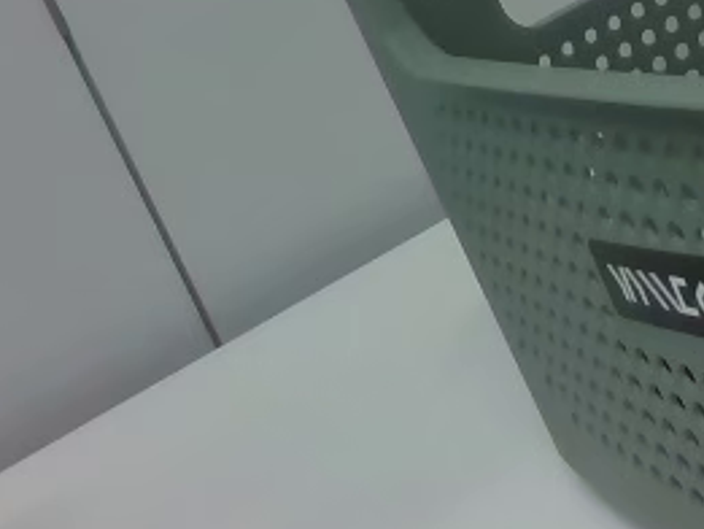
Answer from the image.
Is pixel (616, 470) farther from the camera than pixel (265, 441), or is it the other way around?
pixel (265, 441)

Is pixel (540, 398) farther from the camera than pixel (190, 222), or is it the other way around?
pixel (190, 222)

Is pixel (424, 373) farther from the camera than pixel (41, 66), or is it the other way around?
pixel (41, 66)

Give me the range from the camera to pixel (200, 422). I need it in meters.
0.730

